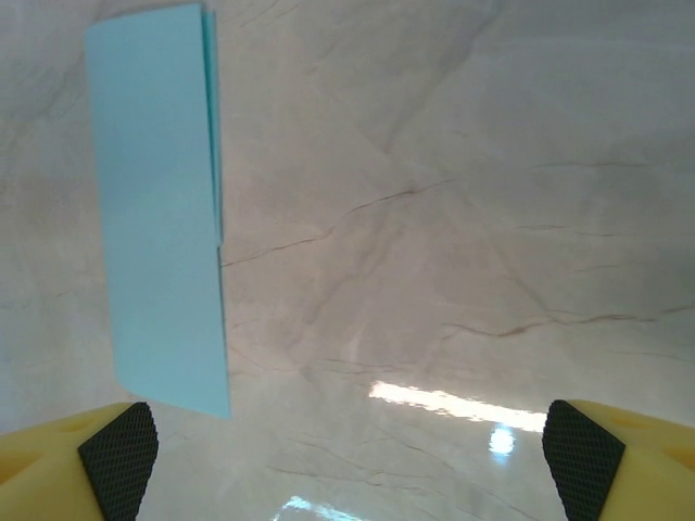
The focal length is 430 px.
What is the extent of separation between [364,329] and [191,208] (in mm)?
105

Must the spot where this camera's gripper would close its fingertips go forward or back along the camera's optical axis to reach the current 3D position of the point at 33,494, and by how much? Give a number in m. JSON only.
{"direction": "back", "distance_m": 0.033}

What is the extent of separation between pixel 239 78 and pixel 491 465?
17.1 centimetres

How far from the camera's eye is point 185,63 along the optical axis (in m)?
0.19

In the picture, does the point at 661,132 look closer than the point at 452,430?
Yes

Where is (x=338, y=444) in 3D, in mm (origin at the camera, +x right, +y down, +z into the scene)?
(-2, 75, 176)

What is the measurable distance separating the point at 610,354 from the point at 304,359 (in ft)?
0.36

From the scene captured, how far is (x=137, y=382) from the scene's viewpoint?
26.2 centimetres

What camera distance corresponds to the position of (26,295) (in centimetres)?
34.1

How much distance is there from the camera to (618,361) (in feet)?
0.37

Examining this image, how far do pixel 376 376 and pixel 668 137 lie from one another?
0.372 feet

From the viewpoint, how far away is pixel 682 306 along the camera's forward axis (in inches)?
4.07

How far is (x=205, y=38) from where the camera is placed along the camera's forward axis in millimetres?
180

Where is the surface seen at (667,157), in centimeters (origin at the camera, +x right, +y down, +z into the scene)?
(7.7, -2.5, 10.0)

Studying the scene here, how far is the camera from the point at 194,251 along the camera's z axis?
208 mm

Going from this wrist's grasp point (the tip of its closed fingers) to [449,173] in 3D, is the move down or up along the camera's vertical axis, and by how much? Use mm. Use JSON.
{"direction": "up", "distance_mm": 62}

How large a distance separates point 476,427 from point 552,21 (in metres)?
0.12

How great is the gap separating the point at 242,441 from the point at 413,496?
9.2 centimetres

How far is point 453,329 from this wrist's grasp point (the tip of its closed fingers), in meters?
0.06

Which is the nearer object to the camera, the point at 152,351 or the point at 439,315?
the point at 439,315

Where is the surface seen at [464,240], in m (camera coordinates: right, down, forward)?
(0.038, -0.007, 0.132)

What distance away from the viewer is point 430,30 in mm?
127

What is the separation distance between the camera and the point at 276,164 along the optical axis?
169 mm

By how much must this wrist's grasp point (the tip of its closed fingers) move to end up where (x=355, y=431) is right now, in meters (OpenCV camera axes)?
(0.004, 0.032, 0.076)

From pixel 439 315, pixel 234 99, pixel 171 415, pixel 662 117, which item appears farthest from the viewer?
pixel 171 415

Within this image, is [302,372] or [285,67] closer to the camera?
[285,67]

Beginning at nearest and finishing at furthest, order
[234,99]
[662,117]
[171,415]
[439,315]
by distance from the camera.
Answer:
[662,117] → [439,315] → [234,99] → [171,415]
